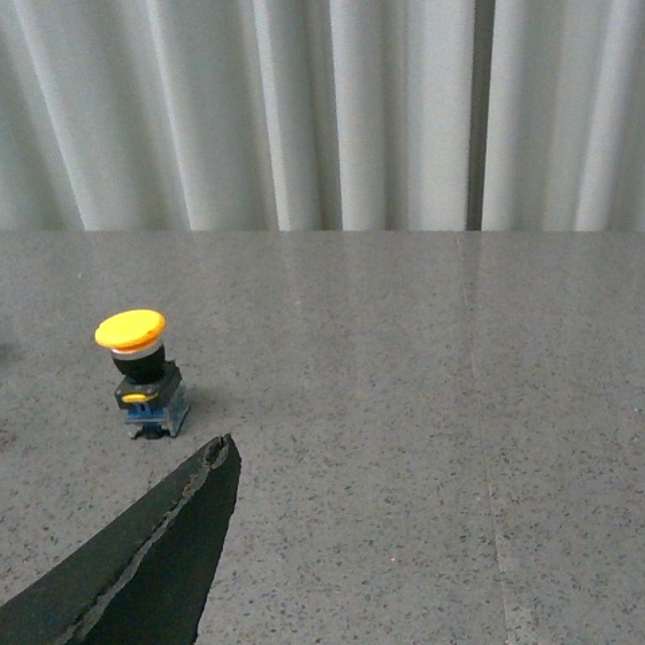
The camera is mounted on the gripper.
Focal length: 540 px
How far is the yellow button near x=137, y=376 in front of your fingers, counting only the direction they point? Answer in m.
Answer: 0.190
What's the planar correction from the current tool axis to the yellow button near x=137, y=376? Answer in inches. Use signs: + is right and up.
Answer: [-6.5, -4.6]
